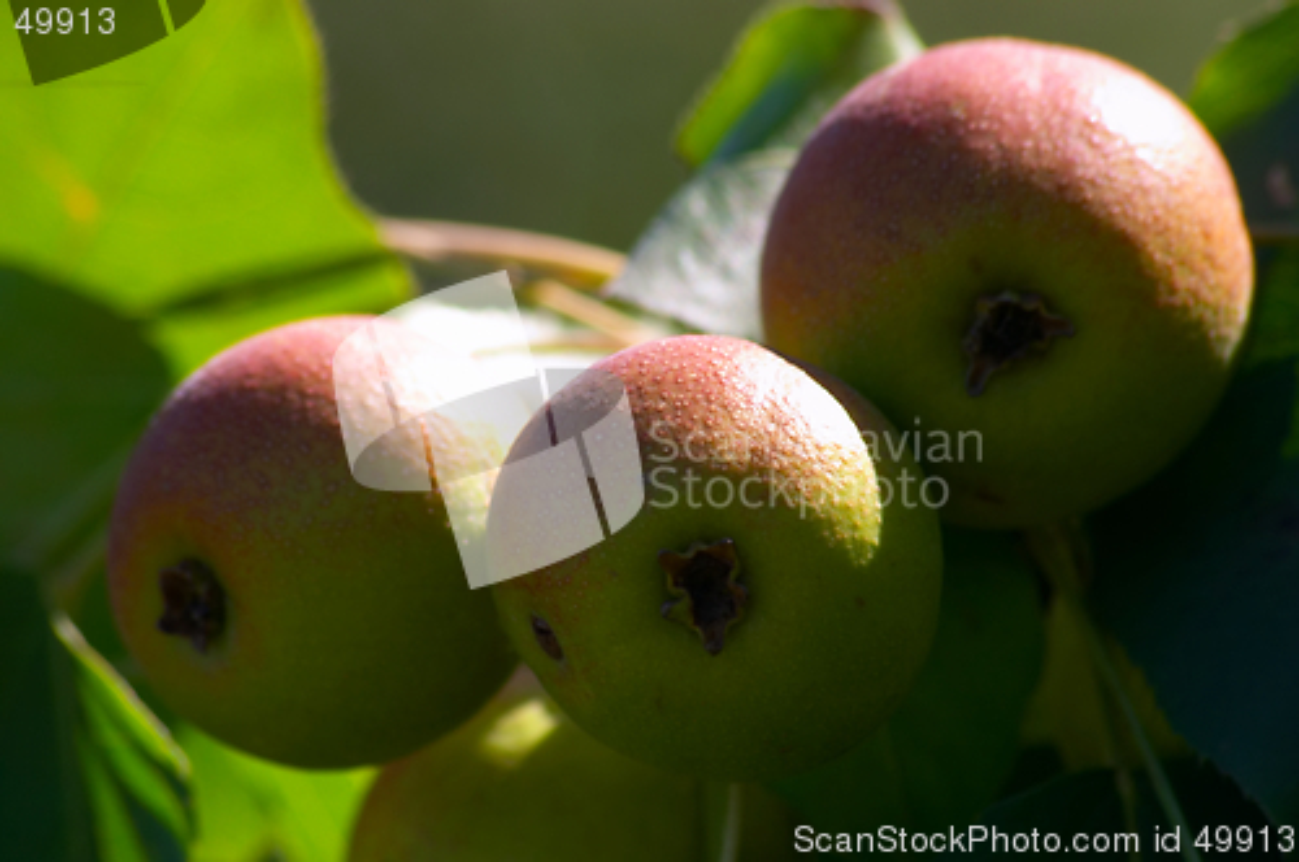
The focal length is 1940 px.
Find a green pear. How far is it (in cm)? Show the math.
Pixel: (1017, 268)
Edges: (835, 112), (1198, 424)
Size in pixels = √((1198 − 835)² + (424 − 112)²) = 479 px
Real size ≈ 4.8 cm
Distance from the camera = focal length × real size ÷ size in pixels = 1940 × 4.8 ÷ 479 = 19.4 cm
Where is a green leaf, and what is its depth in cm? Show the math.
Pixel: (946, 707)
Edges: (874, 826), (1027, 562)
Size in pixels = √((1027 − 874)² + (826 − 562)²) = 305 px
Real size ≈ 3.4 cm
Distance from the camera = focal length × real size ÷ size in pixels = 1940 × 3.4 ÷ 305 = 21.6 cm
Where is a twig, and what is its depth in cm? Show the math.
Pixel: (502, 250)
Edges: (380, 229), (622, 266)
Size in pixels = √((622 − 380)² + (266 − 229)²) = 245 px
Real size ≈ 3.6 cm
Distance from the camera = focal length × real size ÷ size in pixels = 1940 × 3.6 ÷ 245 = 28.5 cm
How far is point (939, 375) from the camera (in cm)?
19.5
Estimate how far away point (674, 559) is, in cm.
17.4
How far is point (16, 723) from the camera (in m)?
0.23
